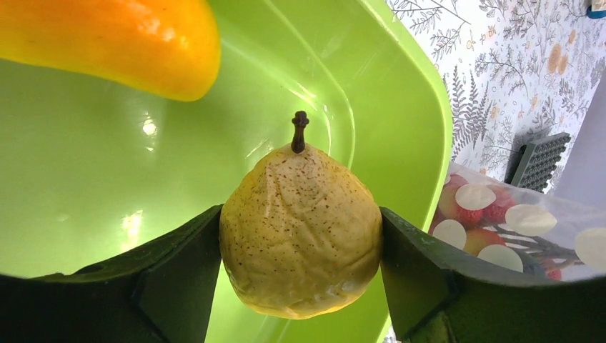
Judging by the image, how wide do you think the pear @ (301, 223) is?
6.3 cm
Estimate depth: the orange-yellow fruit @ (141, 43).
10.8 cm
